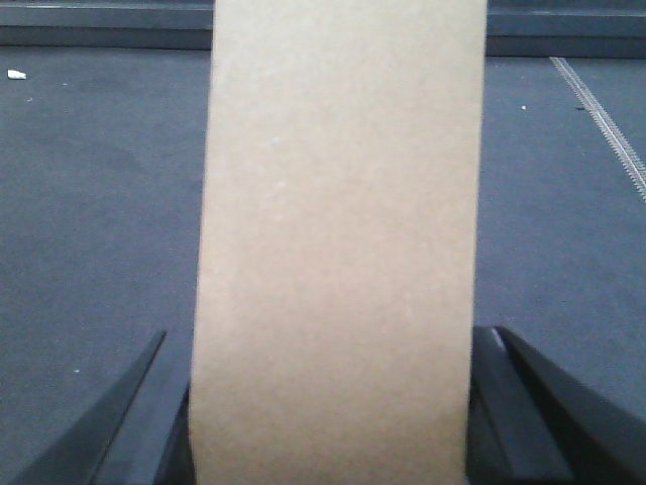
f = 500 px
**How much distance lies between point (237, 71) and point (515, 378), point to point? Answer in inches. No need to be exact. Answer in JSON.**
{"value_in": 3}

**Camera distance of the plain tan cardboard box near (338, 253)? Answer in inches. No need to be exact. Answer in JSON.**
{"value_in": 3}

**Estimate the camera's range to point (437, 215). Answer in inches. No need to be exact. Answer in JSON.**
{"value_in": 3}

